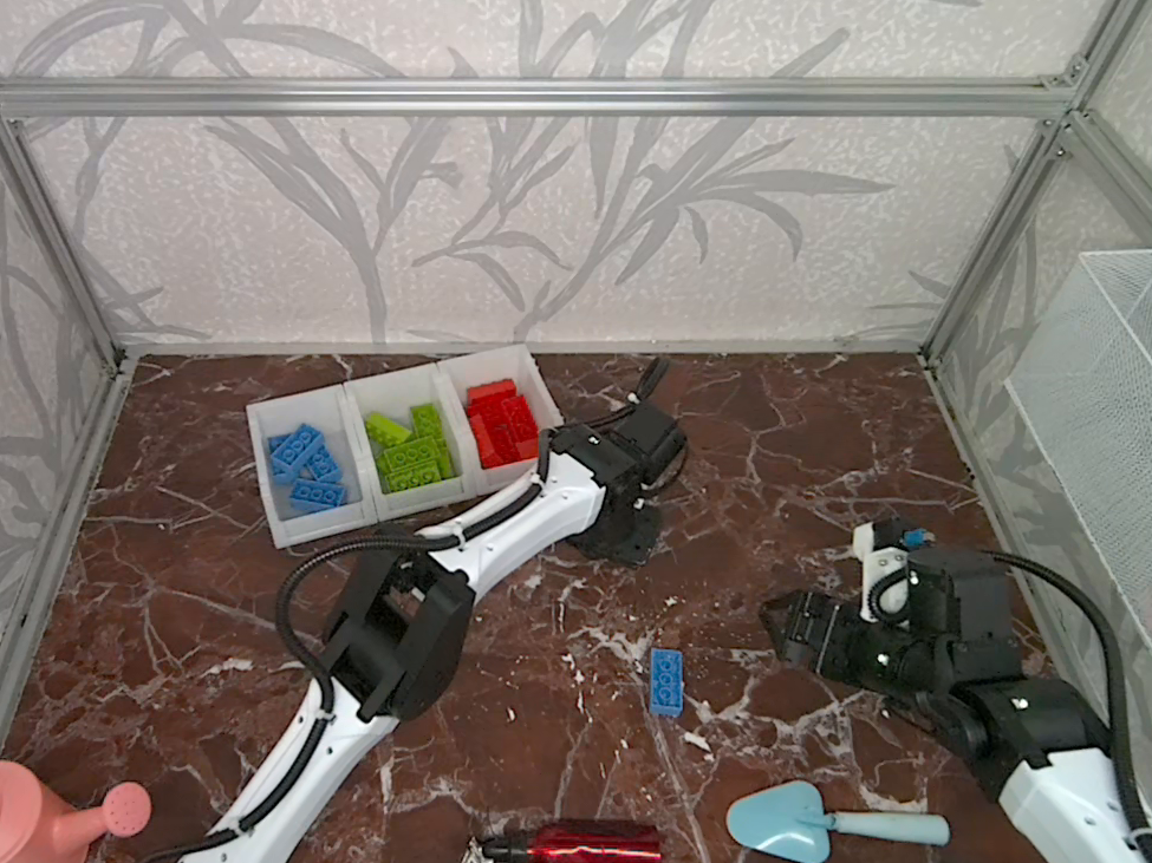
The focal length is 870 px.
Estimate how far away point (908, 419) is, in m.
1.15
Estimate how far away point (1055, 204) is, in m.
1.03
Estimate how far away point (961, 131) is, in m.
1.02
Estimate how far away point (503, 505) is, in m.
0.69
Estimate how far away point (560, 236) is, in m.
1.13
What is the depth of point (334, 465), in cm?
106.9
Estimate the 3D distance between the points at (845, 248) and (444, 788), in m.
0.84
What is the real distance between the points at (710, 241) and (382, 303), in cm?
45.3
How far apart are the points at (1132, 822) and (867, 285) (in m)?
0.84
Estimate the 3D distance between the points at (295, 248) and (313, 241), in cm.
2.9
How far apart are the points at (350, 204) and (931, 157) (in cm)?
71.3
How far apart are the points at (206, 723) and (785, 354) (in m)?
0.88
